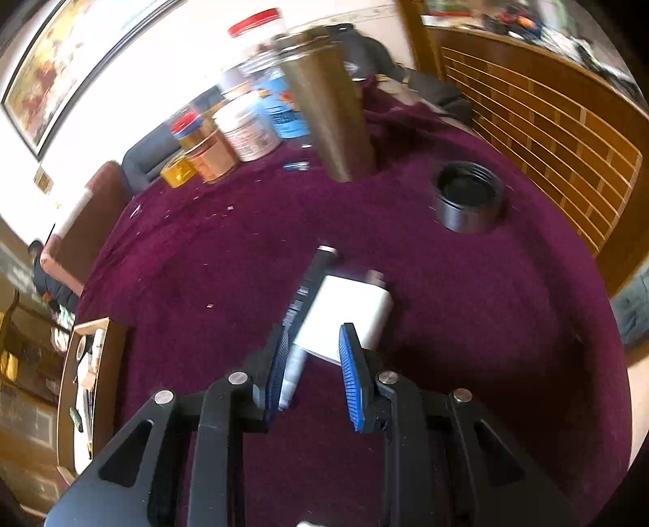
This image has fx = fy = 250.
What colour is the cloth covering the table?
The cloth is dark purple.
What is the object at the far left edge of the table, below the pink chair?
It is an open box holding several small items.
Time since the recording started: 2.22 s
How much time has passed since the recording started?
2.22 s
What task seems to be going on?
Picking up a white block-shaped object
Pixel (177, 299) and the white charger seen at (345, 314): which one is nearer to the camera?
The white charger seen at (345, 314)
